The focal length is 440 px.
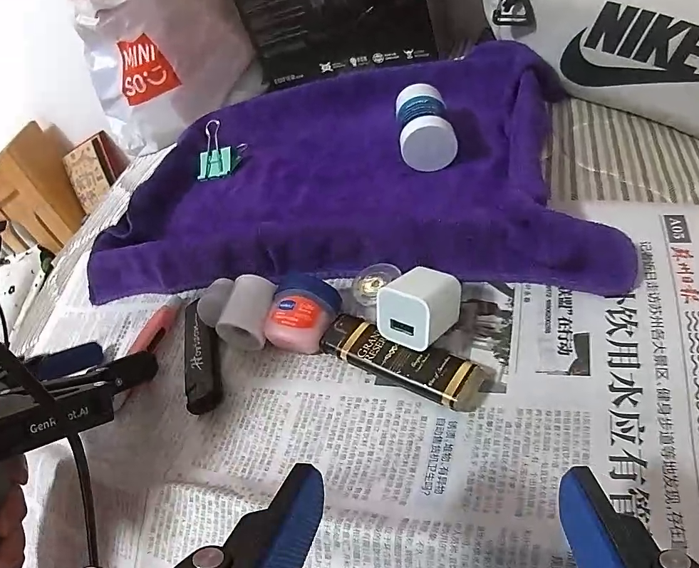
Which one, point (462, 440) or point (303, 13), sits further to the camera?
point (303, 13)

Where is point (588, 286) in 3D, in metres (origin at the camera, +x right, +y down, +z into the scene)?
(0.110, -0.002, 0.182)

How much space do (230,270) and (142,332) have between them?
3.03 inches

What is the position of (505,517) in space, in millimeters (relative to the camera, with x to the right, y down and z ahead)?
(53, 83, 132)

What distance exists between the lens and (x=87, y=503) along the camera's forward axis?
0.646 ft

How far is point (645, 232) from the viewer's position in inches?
7.54

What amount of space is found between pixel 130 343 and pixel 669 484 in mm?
334

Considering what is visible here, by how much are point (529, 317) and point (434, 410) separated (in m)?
0.063

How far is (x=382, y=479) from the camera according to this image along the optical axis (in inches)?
6.44

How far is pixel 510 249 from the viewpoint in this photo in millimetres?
192

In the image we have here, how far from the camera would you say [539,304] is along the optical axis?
0.193 metres

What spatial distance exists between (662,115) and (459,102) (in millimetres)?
160

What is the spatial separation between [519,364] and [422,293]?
0.173 feet

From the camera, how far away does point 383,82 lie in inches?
14.03

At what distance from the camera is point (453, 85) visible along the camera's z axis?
33.2cm

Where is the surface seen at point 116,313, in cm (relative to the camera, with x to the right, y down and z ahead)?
(-19.5, 1.5, 32.7)

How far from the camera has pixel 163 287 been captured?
0.305m

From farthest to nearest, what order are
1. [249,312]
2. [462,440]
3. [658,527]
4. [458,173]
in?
[458,173] > [249,312] > [462,440] > [658,527]

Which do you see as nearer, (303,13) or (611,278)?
(611,278)

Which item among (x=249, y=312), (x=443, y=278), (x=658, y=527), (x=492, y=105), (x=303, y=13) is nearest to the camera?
(x=658, y=527)

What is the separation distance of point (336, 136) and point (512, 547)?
0.327 meters

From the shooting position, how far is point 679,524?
4.08 inches

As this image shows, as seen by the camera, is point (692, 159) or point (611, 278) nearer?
point (611, 278)
